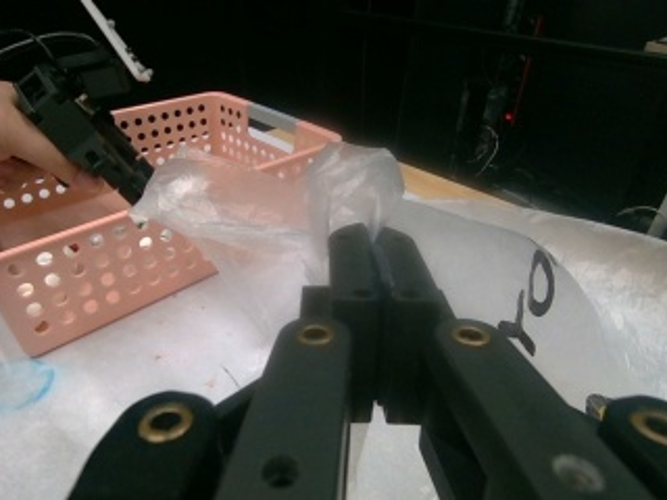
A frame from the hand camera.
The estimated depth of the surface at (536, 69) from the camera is 182 centimeters.
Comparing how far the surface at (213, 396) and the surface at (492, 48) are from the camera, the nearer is the surface at (213, 396).
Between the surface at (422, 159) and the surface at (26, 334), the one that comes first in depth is the surface at (26, 334).
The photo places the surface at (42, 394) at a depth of 26 centimeters.
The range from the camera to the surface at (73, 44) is 34 centimeters.
